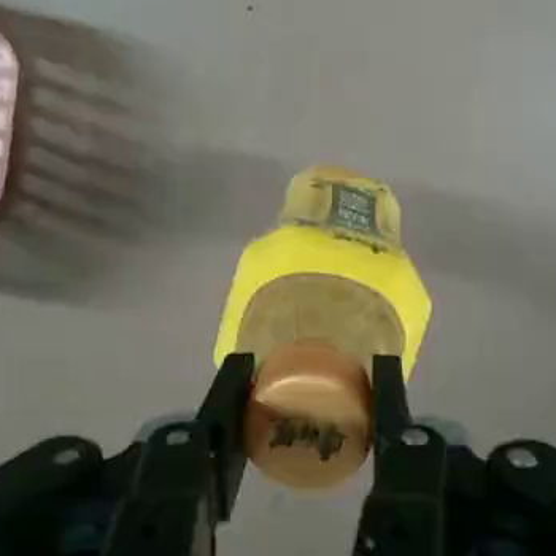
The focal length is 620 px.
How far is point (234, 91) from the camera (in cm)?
46.7
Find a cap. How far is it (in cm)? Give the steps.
Position in the image: (307, 412)
Edge pixels: (308, 340), (308, 486)
Size in pixels = 486 - 340 = 146 px
Actual size ≈ 3.1 cm
Distance from the camera = focal length * actual size / size in pixels = 620 * 3.1 / 146 = 13.2 cm
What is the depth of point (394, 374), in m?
0.138
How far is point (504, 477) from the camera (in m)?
0.100
